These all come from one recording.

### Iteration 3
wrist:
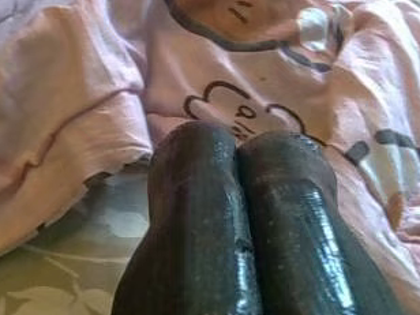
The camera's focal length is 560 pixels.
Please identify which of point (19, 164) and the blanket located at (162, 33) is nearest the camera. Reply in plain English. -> Point (19, 164) and the blanket located at (162, 33) differ in depth, and the closer of them is point (19, 164).
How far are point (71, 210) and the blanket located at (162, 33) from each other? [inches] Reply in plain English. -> A straight line from point (71, 210) to the blanket located at (162, 33) would be 6.3 inches long.
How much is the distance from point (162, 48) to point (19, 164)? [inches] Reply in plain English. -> Straight-line distance, point (162, 48) to point (19, 164): 5.8 inches.

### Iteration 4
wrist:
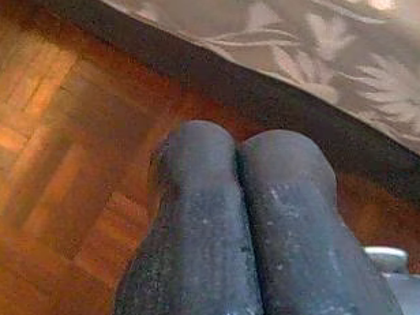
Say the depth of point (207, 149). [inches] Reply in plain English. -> From the look of it, point (207, 149) is 3.5 inches from the camera.
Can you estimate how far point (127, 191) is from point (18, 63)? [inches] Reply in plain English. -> Taking depth into account, point (18, 63) and point (127, 191) are 8.8 inches apart.
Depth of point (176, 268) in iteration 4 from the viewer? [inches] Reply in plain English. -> Point (176, 268) in iteration 4 is at a depth of 2.5 inches.
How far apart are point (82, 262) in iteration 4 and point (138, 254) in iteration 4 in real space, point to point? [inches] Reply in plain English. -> The Euclidean distance from point (82, 262) in iteration 4 to point (138, 254) in iteration 4 measures 26.3 inches.
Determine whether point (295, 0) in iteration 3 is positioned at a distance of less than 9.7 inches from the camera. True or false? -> false
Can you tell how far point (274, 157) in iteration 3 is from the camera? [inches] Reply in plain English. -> The camera sees point (274, 157) in iteration 3 at a depth of 3.3 inches.
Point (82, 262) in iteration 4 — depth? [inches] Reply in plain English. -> In camera coordinates, point (82, 262) in iteration 4 has a depth of 28.0 inches.
